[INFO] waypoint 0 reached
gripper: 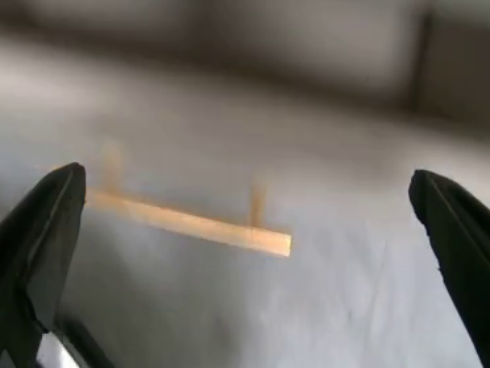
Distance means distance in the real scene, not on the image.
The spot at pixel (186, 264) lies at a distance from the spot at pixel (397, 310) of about 35.1 cm.
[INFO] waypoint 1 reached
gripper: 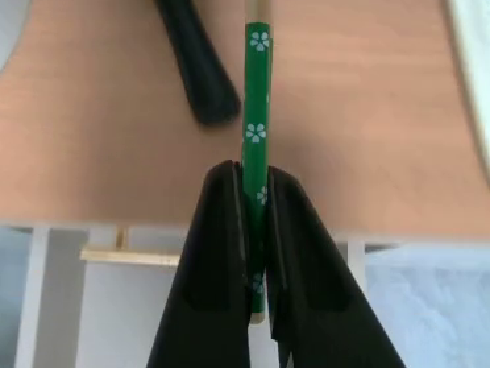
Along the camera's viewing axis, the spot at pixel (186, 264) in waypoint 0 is 69.8 cm out.
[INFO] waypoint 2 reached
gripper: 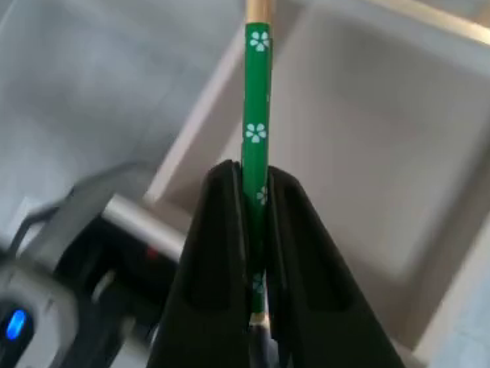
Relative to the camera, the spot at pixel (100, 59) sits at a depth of 111.5 cm.
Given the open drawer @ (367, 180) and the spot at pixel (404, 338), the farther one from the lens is the open drawer @ (367, 180).
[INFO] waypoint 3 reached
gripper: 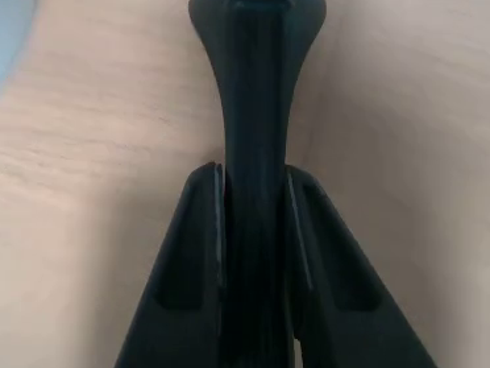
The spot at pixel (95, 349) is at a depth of 14.7 cm.
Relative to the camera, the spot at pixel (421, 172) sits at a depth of 18.1 cm.
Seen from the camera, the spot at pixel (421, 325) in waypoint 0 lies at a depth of 71.8 cm.
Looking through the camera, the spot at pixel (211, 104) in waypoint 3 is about 17.6 cm away.
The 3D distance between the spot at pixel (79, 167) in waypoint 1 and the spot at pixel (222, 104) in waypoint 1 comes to 7.7 cm.
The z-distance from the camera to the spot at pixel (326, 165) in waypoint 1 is 22.4 cm.
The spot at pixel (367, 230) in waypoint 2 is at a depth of 62.0 cm.
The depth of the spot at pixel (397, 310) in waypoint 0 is 71.6 cm.
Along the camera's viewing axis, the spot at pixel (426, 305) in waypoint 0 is 72.1 cm out.
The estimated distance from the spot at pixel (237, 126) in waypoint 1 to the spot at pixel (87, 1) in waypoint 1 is 10.8 cm.
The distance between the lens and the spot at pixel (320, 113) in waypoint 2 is 64.4 cm.
